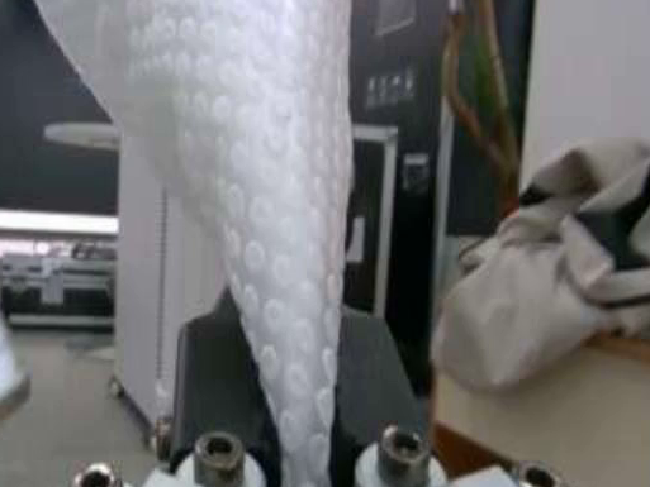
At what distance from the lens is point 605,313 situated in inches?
30.83

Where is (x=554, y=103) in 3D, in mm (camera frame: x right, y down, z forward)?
(517, -239, 1569)

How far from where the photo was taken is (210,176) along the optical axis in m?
0.12

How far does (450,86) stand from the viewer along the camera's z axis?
211.5 centimetres

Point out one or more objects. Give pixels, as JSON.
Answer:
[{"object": "slipper", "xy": [241, 143]}]

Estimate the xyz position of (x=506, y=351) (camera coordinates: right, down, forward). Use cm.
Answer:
(23.1, 10.8, 85.6)

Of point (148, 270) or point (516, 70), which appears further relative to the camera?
point (516, 70)

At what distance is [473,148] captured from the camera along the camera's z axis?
224.9 cm

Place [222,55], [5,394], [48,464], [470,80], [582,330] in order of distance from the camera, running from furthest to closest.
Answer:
[470,80] > [48,464] > [582,330] > [5,394] > [222,55]

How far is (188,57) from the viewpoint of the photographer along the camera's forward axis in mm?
122

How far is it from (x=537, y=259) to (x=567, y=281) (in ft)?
0.27

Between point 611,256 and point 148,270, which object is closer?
point 611,256

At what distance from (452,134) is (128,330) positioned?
1.23 meters

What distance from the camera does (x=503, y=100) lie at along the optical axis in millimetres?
2092

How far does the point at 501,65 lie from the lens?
2234mm

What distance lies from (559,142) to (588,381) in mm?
804

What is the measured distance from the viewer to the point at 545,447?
862 millimetres

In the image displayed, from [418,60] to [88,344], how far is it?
5.319 ft
